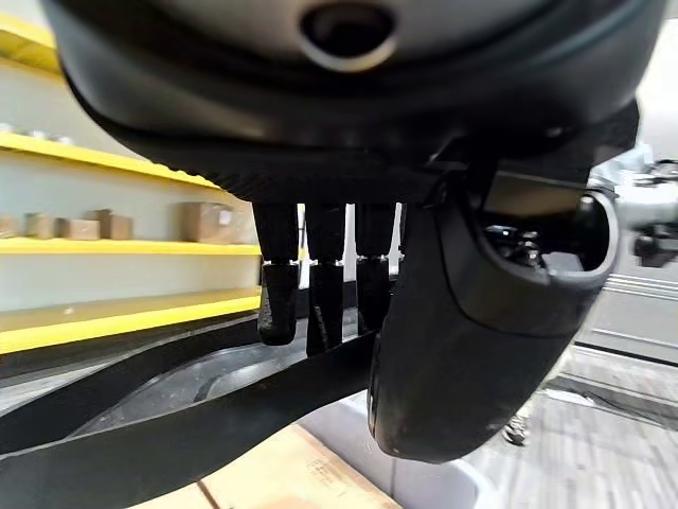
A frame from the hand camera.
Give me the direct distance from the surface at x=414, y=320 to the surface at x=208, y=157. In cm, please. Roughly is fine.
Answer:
Approx. 5 centimeters.
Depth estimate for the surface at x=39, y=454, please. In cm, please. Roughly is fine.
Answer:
Approx. 8 centimeters.
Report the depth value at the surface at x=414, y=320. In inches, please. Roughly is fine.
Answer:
Approx. 3 inches.
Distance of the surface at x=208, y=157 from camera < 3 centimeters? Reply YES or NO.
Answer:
NO.
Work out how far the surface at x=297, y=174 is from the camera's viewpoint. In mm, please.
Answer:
Approx. 69 millimeters.
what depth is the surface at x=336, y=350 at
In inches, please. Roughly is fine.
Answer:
Approx. 4 inches.
